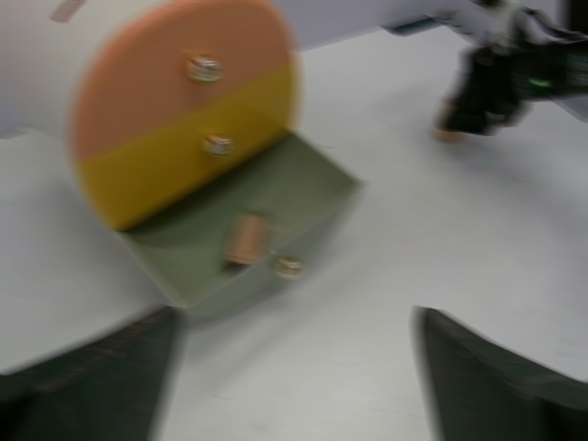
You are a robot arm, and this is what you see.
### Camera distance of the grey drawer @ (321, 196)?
Around 466 mm.

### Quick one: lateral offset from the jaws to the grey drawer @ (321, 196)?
13 mm right.

